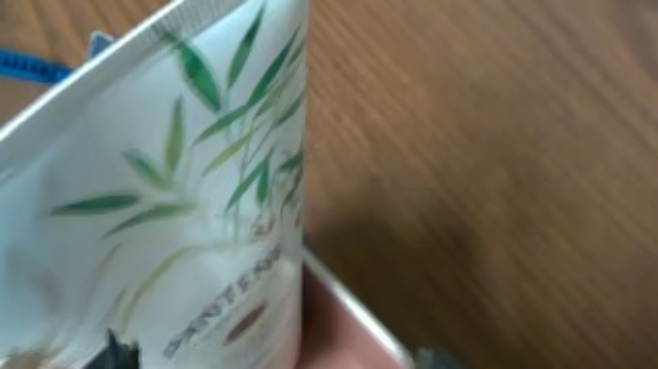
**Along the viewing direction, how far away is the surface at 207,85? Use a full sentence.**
Measured from the camera, the surface at 207,85 is 9.0 centimetres away.

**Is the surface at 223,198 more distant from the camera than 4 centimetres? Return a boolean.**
true

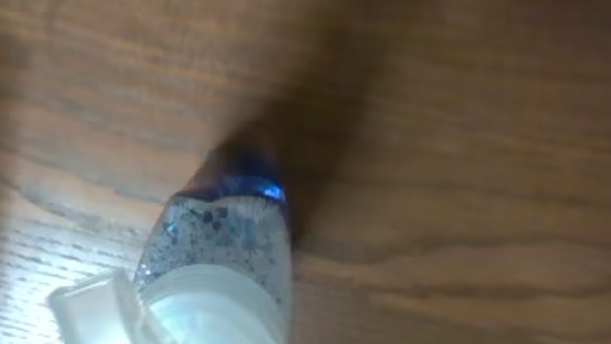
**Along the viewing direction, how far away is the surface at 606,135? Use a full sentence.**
Measured from the camera, the surface at 606,135 is 25.8 centimetres away.

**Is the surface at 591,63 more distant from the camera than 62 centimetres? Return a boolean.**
false

